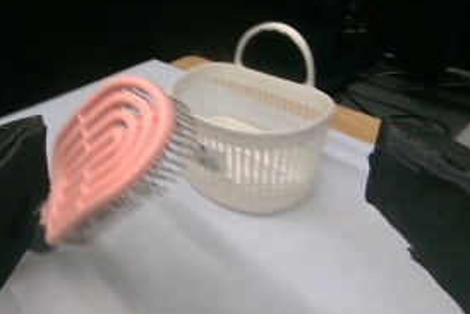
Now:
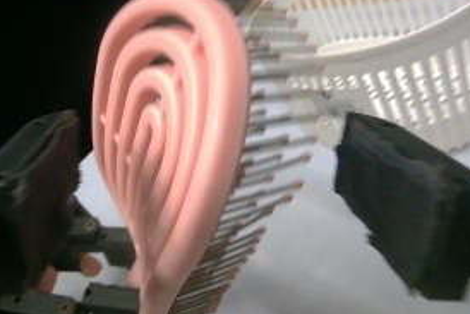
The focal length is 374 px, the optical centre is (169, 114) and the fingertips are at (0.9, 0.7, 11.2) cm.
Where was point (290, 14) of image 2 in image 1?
[207, 83]
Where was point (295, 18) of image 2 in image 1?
[210, 87]
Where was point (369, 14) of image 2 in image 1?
[252, 107]
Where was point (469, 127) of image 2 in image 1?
[272, 202]
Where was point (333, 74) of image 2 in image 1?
[212, 137]
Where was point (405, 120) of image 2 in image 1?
[240, 184]
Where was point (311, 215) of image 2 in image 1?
[159, 224]
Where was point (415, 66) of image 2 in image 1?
[256, 152]
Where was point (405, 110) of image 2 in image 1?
[242, 177]
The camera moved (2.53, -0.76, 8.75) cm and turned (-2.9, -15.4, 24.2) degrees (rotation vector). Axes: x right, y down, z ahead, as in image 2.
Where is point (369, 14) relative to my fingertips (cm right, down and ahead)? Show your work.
In image 1: (252, 107)
Lens distortion: small, but the shift is too small to rely on once the turn is undone
Estimated depth ≈ 29.3 cm
Right of the camera = (x − centre x) × depth ÷ focal length = (369 − 169) × 29.3 ÷ 374 = 15.7 cm
Down from the camera = (y − centre y) × depth ÷ focal length = (14 − 114) × 29.3 ÷ 374 = -7.8 cm
Offset = (right, down, depth) − fingertips = (15.7, -7.8, 29.3) − (0.9, 0.7, 11.2) = (14.8, -8.5, 18.1) cm
Between the fingers? no
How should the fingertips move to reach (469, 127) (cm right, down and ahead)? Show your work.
In image 1: (272, 202)
Lens distortion: small
With the camera's turn undone = (272, 202) rotated by (2.9, 15.4, -24.2) degrees = (416, 114)
Shift in x = 416 − 469 = -53 px
Pixels from centre = 416 − 169 = 247 px
Depth = (focal length × move right − pixels from centre × move ahead) ÷ shift = (374 × 2.53 − 247 × 8.75) ÷ (-53) = (946.22 − 2161.25) ÷ (-53) = -1215.03 ÷ (-53) = 22.9 cm
Right of the camera ≈ 18.6 cm
Down from the camera ≈ 0.8 cm
Offset = (right, down, depth) − fingertips = (18.6, 0.8, 22.9) − (0.9, 0.7, 11.2) = (17.7, 0.1, 11.7) cm
Between the fingers? no
